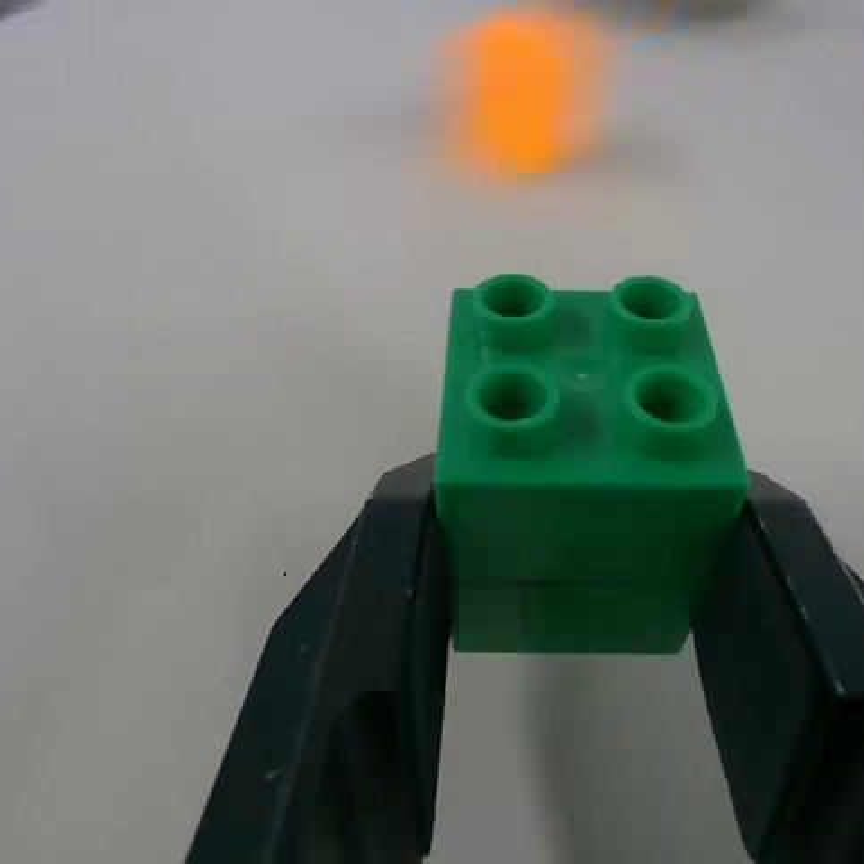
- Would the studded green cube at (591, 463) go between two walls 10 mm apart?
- Nope
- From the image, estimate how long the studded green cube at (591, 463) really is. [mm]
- Approximately 47 mm.
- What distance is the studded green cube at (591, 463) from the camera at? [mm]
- Looks like 74 mm.
